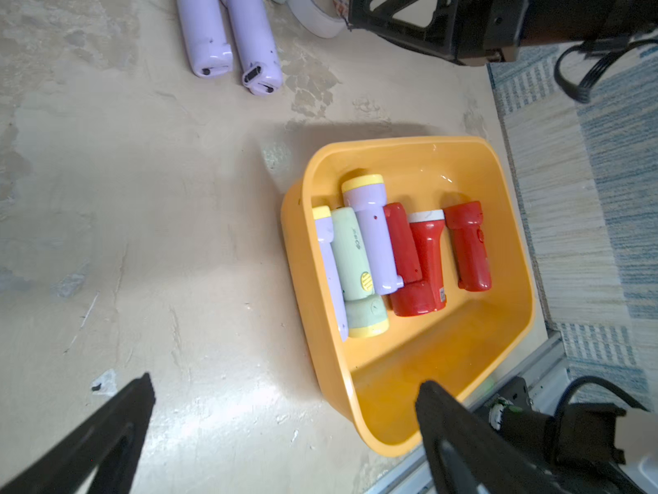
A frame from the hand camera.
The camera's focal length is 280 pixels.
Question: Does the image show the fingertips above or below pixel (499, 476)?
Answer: Above.

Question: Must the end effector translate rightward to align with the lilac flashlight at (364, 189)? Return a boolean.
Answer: True

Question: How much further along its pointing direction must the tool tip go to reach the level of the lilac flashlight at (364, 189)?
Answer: 8.6 inches.

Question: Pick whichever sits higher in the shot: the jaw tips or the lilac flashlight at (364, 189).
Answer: The lilac flashlight at (364, 189).

